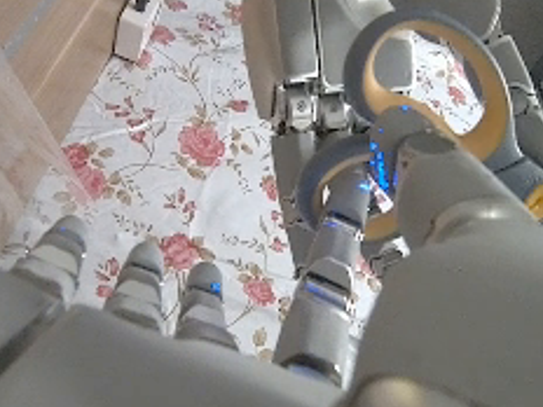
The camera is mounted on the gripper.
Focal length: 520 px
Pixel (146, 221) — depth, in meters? 0.754 m.
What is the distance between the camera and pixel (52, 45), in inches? 23.1 in.
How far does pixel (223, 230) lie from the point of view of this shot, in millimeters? 794 mm.
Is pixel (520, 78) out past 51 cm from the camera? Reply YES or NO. NO.
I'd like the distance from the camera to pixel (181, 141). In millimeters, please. 861 mm.
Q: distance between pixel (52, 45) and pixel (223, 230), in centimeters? 33.6 cm.
